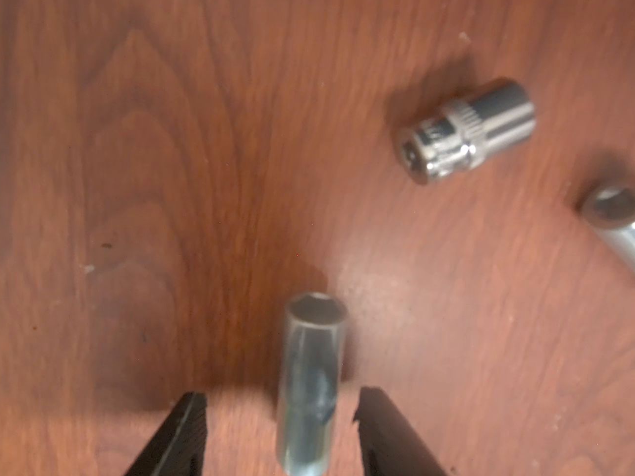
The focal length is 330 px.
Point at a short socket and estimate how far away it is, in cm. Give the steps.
Location: (481, 124)
Edges: (449, 101), (483, 161)
Size in pixels = √((483 − 449)² + (161 − 101)²) = 69 px
Real size ≈ 1.5 cm
Depth = focal length × real size / size in pixels = 330 × 1.5 / 69 = 7.2 cm
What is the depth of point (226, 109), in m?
0.081
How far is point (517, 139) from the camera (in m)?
0.075
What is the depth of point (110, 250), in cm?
8.8
